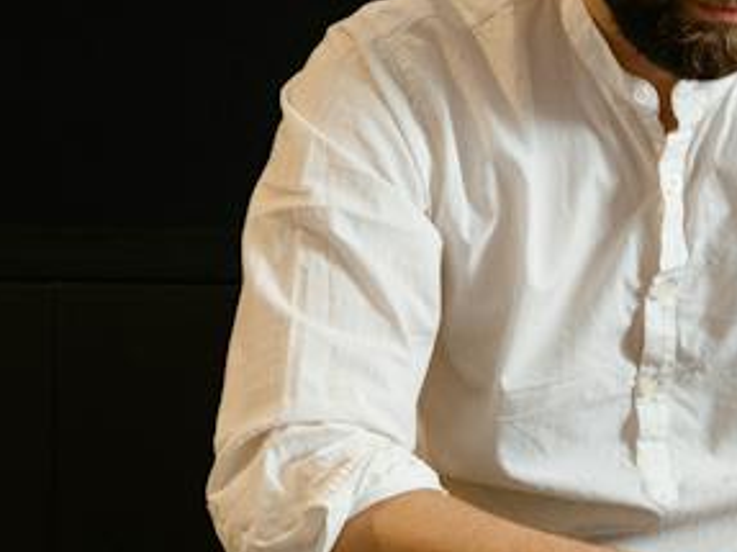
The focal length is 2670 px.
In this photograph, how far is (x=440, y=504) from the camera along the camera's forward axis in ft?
5.66

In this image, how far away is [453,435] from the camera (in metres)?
2.06

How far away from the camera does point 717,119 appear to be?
201cm

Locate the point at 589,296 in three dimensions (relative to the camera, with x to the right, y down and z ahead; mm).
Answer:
(166, 16, 2003)

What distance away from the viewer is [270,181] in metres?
1.97

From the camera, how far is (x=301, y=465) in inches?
70.4

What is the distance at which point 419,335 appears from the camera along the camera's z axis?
1940 millimetres

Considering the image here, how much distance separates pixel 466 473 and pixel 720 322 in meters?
0.23

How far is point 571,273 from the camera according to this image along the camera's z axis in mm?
2004

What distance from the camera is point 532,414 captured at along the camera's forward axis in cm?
201

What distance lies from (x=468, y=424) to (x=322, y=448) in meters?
0.26

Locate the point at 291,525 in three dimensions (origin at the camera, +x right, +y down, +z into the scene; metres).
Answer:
(-0.05, 0.16, 1.74)

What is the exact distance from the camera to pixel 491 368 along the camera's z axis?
202 cm

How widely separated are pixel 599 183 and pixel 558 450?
0.67 feet

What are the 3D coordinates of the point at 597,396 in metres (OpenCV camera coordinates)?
(0.17, 0.09, 2.00)

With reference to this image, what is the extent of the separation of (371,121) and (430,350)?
6.9 inches
